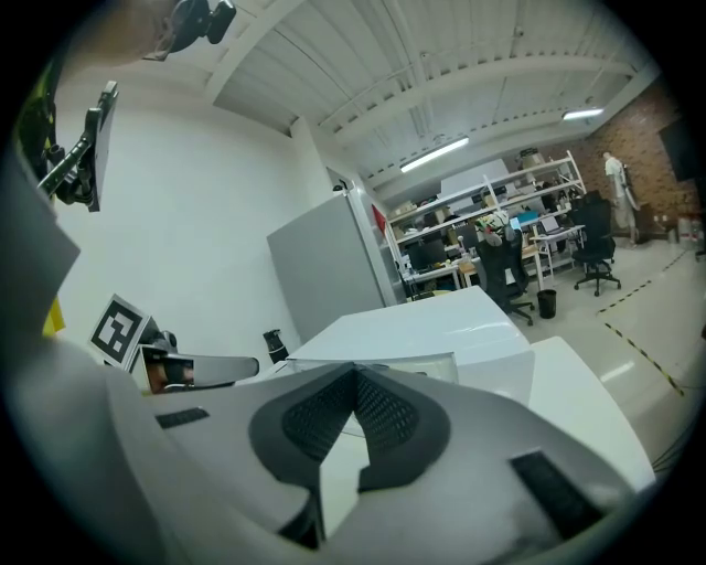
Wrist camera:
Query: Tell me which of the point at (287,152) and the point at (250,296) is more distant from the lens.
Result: the point at (287,152)
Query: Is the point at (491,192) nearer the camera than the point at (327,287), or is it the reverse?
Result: the point at (327,287)
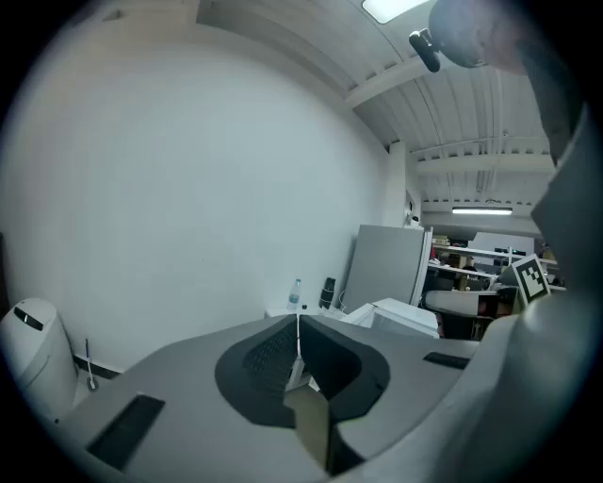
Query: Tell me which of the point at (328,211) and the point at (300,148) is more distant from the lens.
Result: the point at (328,211)
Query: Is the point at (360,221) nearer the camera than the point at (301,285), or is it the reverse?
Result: the point at (301,285)
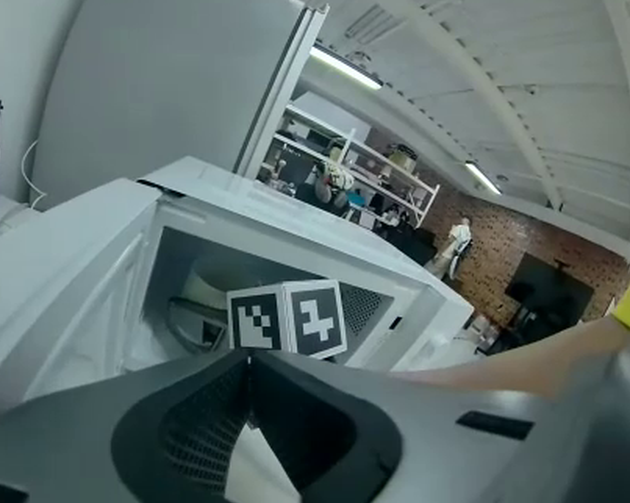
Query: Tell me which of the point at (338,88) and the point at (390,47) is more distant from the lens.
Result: the point at (338,88)
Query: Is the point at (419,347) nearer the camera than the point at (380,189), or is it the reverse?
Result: the point at (419,347)
